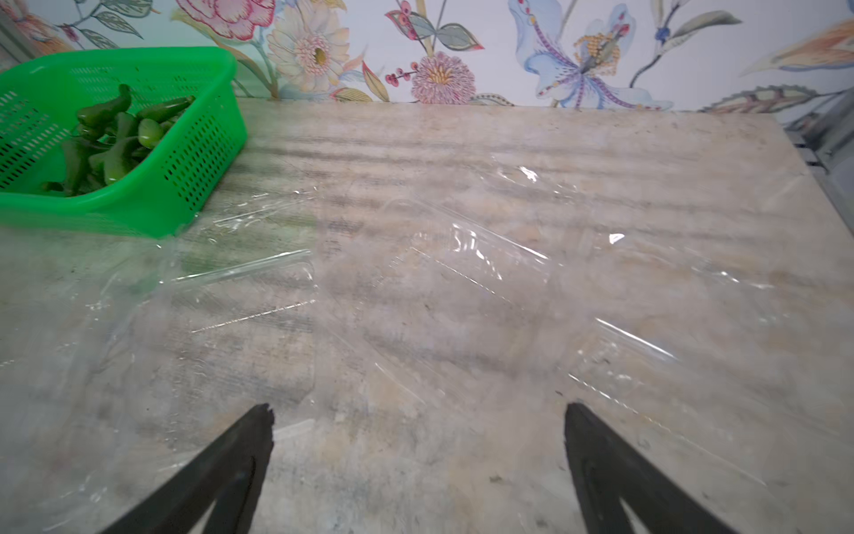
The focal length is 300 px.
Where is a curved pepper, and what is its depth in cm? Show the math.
Position in the image: (96, 115)
Endpoints: (82, 124), (130, 95)
Size in pixels = √((130 - 82)² + (124 - 95)²) = 56 px
Physical size ≈ 7.3 cm
Distance from the camera = focal length · physical size / size in pixels = 300 · 7.3 / 56 = 39.1 cm
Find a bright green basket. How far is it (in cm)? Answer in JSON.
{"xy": [152, 203], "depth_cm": 31.0}
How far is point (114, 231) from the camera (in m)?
0.348
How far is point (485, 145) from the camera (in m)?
0.398
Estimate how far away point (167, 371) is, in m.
0.275
